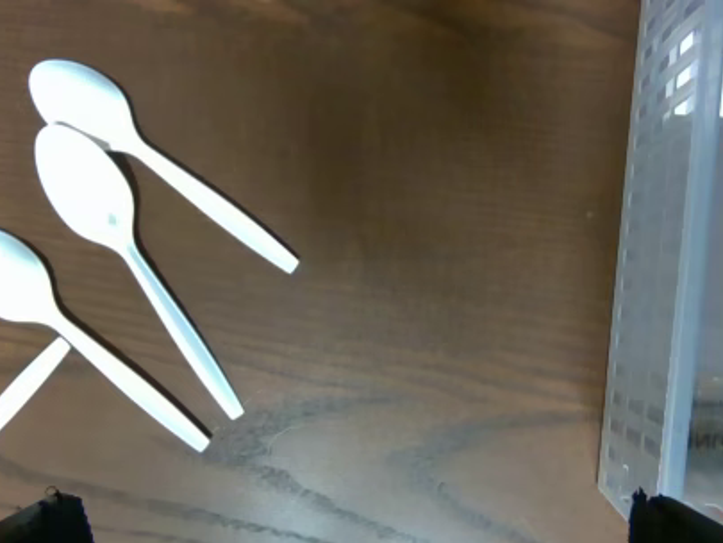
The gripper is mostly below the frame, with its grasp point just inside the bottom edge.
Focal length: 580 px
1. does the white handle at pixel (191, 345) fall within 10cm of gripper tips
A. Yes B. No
B.
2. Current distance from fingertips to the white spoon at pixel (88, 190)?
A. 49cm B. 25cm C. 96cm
B.
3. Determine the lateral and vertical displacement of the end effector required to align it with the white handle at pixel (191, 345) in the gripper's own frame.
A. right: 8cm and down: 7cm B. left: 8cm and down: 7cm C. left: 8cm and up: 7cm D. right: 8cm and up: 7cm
B.
